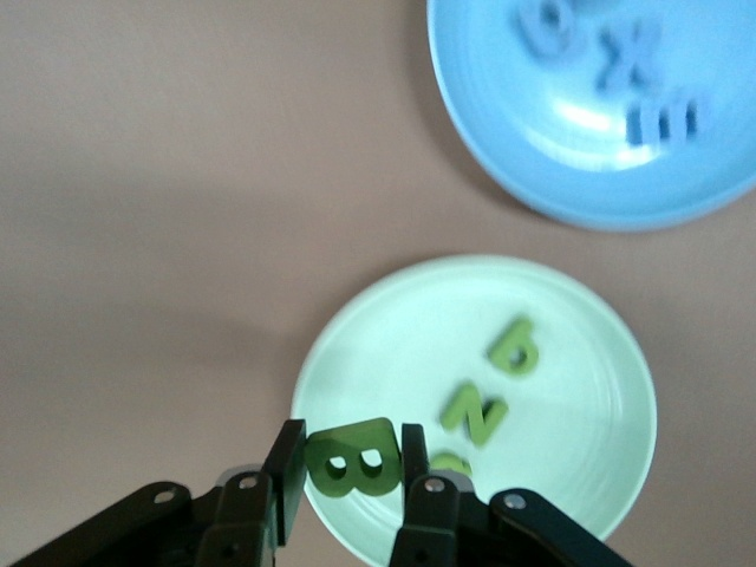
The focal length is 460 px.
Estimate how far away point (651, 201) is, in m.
0.24
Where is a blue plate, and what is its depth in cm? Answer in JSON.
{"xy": [610, 109], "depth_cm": 23.8}
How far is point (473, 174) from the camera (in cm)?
24.9
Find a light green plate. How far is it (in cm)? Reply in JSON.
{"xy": [414, 337], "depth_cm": 26.1}
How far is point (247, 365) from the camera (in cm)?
27.2
